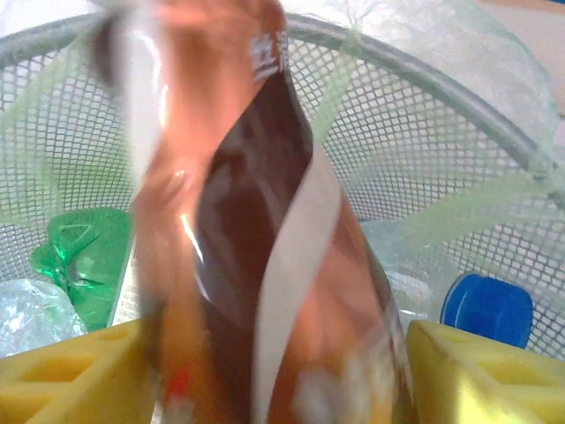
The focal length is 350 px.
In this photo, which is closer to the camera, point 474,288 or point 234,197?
point 234,197

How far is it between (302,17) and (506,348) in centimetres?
10.9

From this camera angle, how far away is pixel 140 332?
79 millimetres

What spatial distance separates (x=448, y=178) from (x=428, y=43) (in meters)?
0.05

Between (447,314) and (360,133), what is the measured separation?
0.08m

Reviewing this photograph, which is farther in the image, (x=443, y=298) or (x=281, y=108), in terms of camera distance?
(x=443, y=298)

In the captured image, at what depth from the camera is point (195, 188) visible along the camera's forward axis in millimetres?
64

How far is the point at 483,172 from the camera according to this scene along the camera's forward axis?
0.12 meters

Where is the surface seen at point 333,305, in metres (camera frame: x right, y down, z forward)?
(0.010, 0.018, 0.069)

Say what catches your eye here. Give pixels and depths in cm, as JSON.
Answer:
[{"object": "green bottle", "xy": [84, 256], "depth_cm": 15.9}, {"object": "blue cap", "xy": [487, 309], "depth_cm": 11.7}, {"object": "brown-labelled bottle", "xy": [257, 230], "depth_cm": 6.5}]

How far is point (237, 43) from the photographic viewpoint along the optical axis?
6.6cm

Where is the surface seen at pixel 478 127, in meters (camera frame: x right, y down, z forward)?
(0.065, -0.028, 0.113)

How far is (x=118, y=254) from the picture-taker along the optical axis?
165mm

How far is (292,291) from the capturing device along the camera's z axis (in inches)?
2.60

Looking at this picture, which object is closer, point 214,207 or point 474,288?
point 214,207

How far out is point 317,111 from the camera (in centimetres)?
14.5

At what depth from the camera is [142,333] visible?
7.8cm

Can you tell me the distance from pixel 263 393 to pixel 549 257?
0.347 ft
